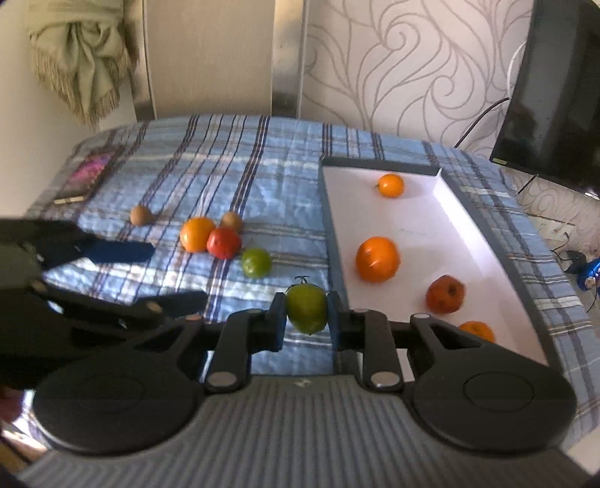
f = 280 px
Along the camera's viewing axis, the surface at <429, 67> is 19 in out.
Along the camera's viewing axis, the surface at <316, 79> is 21 in out.
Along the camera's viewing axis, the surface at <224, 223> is 10 in out.
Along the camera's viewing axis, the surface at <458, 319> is 8 in out.
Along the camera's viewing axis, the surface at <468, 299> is 9 in out.
